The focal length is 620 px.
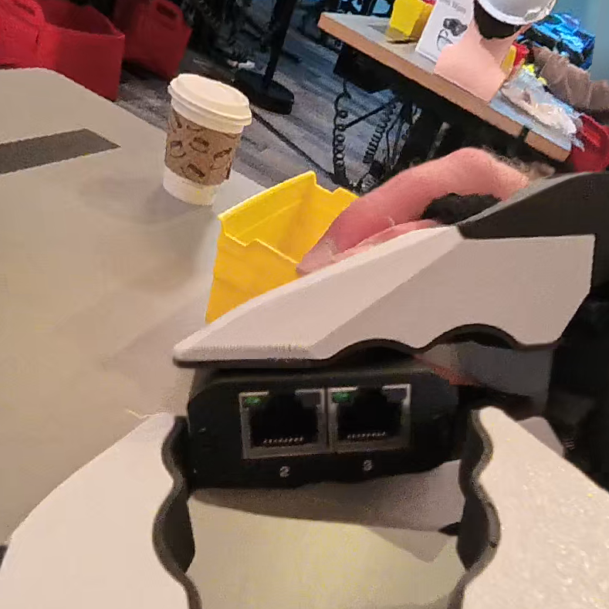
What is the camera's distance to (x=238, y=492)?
12.6 cm

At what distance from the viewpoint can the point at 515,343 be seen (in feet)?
0.48

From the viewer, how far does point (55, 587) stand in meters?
0.08

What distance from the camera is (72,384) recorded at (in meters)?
0.45

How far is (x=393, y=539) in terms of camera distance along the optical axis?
429 millimetres

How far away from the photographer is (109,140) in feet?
2.79

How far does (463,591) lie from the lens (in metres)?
0.07

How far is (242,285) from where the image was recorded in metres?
0.54
